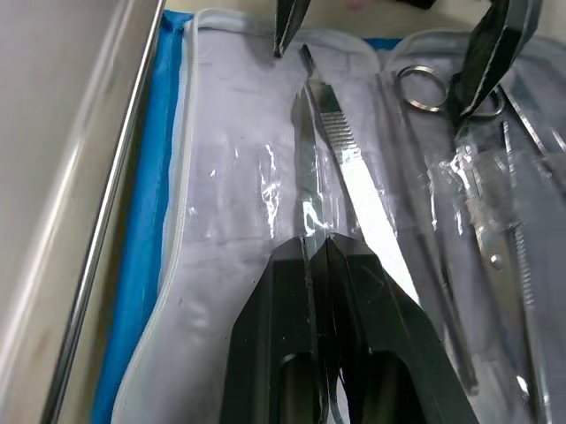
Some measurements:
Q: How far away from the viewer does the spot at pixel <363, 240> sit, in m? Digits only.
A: 0.106
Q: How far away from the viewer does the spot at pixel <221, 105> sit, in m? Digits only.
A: 0.125
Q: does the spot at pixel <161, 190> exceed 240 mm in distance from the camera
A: No.
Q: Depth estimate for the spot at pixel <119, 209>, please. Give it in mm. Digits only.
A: 108
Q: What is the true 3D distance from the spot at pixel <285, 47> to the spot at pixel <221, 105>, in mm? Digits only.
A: 37
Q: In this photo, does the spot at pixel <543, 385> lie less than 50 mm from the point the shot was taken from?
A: No.
